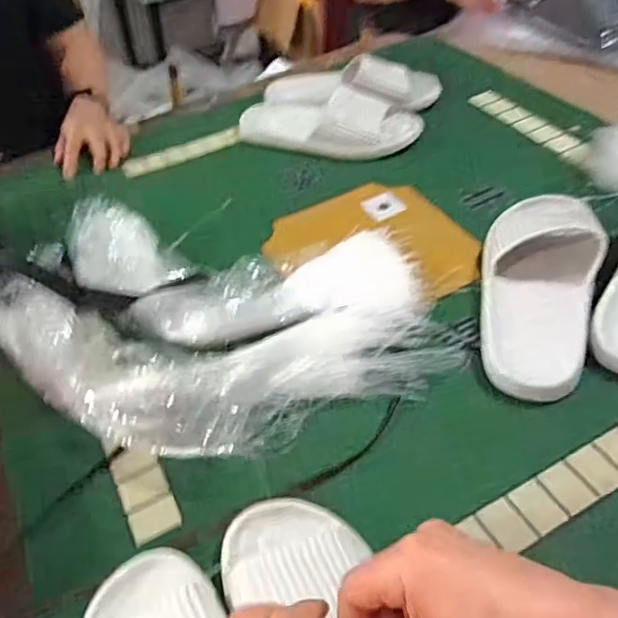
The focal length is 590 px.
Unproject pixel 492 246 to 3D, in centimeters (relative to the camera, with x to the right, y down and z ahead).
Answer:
(20.2, -6.9, 65.8)

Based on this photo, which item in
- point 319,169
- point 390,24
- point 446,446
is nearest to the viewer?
point 446,446

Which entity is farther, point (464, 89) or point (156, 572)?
point (464, 89)

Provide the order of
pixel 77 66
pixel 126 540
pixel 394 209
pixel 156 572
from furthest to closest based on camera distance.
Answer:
pixel 77 66, pixel 394 209, pixel 126 540, pixel 156 572

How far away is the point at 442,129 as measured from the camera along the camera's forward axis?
0.840m

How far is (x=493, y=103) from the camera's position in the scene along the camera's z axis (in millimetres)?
879

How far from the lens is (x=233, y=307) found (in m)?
0.593

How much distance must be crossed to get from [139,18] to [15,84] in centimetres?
159.8

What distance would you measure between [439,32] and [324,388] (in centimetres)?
86.6

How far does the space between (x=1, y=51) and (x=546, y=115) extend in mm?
915

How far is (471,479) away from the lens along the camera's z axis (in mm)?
521

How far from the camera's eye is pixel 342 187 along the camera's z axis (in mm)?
806

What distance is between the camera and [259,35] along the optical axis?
250.0cm

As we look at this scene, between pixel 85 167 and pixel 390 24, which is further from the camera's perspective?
pixel 390 24

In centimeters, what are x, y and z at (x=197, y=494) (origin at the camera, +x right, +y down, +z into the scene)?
(-9.3, 15.4, 49.4)

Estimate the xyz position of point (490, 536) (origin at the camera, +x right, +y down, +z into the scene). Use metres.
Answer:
(0.139, 0.174, 0.463)

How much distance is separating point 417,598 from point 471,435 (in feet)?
0.919

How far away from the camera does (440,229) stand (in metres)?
0.713

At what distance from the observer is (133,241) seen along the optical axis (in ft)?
2.163

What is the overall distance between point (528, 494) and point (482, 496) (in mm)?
44

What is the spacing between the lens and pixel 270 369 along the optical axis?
0.550 m

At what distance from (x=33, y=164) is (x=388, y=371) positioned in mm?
711

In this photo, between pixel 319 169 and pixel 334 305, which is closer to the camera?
pixel 334 305
